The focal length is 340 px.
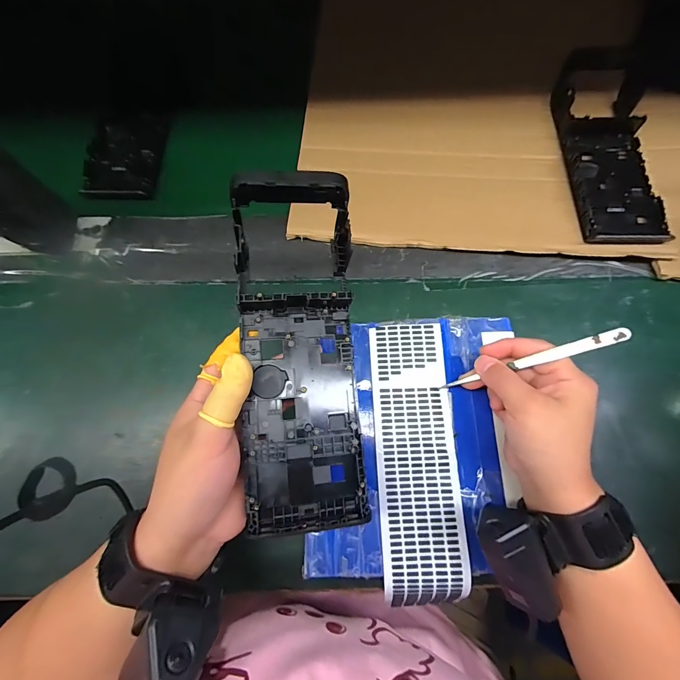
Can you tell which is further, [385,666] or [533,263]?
[533,263]

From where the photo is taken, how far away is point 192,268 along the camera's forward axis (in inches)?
13.57

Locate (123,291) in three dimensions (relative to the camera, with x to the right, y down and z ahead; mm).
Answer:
(-211, -47, 334)

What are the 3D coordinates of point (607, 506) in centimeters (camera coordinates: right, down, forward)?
(16.8, 10.5, 21.5)

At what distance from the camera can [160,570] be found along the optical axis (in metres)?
0.184

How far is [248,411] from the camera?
21.6cm

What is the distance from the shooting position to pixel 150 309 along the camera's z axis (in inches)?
13.13

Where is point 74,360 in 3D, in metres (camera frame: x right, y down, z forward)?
(-0.251, 0.020, 0.323)

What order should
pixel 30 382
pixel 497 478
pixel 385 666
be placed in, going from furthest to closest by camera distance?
1. pixel 30 382
2. pixel 497 478
3. pixel 385 666

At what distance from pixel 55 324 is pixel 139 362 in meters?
0.097

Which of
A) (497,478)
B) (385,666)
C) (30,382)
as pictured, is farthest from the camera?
(30,382)

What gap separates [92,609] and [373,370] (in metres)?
0.247

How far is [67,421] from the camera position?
30.6 cm

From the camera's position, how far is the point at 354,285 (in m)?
0.336

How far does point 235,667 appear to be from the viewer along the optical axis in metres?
0.192

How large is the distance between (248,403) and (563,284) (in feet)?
1.040

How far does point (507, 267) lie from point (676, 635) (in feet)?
0.929

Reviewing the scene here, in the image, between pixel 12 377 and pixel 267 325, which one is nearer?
pixel 267 325

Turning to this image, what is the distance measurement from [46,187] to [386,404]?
38.0cm

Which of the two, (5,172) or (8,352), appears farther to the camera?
(8,352)

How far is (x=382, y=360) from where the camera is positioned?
30.5cm

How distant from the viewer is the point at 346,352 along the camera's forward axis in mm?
233

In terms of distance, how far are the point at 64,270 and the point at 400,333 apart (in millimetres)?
339
